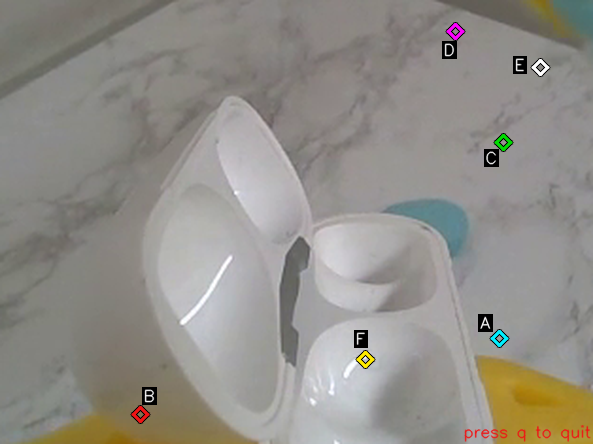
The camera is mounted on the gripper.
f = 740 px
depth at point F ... 76 mm
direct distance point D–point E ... 92 mm
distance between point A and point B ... 405 mm
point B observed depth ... 64 mm
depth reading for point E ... 655 mm
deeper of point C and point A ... Point C
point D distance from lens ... 697 mm
